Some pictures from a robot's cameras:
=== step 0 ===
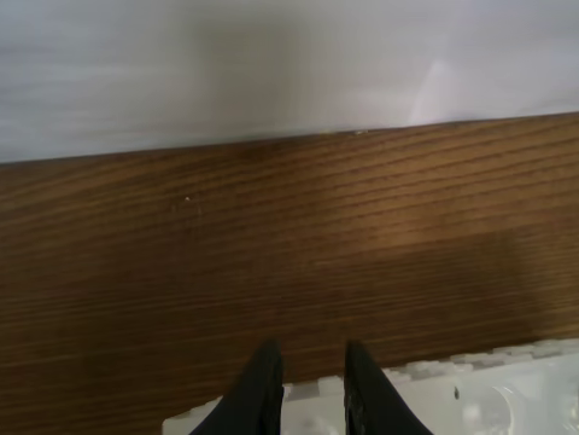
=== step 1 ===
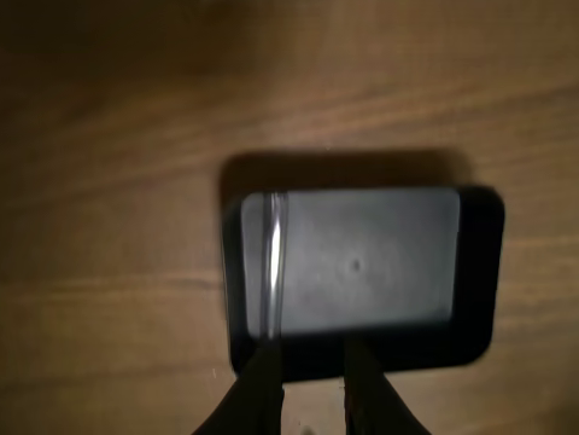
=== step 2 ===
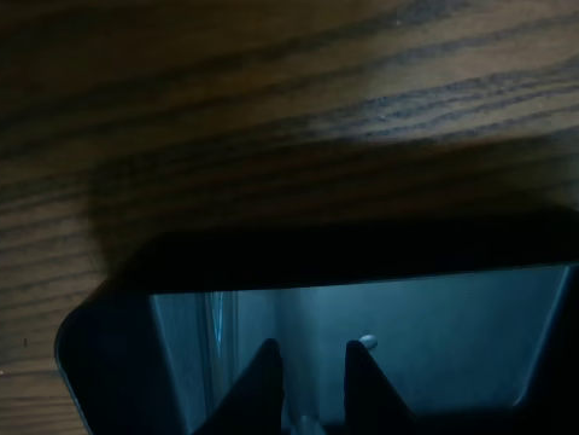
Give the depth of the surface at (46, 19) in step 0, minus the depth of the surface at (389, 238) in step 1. -4.7 inches
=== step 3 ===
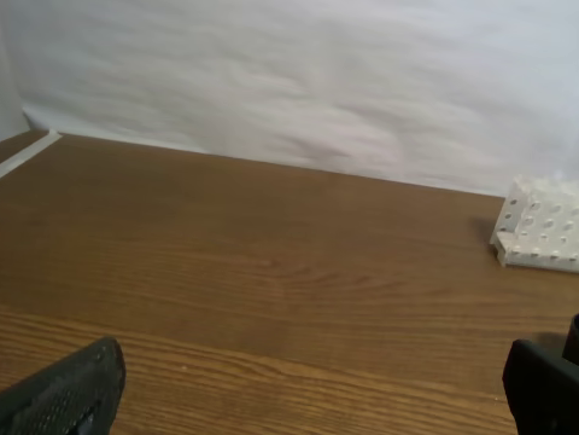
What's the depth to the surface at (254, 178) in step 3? 23.4 inches
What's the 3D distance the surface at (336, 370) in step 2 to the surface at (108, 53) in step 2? 5.6 inches
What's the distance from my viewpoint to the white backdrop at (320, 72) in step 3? 22.2 inches
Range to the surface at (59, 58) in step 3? 24.9 inches
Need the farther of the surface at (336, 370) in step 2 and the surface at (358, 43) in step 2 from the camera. the surface at (336, 370) in step 2
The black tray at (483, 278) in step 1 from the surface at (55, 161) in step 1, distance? 11.8 inches
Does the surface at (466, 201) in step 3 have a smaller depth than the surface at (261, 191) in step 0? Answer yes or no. no
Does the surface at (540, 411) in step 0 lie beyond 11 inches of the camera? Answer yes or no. no
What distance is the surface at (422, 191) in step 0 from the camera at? 9.6 inches
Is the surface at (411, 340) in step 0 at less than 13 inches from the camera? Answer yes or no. yes
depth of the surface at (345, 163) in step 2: 5.0 inches
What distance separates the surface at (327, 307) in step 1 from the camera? 11.6 inches
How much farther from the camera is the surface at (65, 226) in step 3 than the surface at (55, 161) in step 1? 7.5 inches
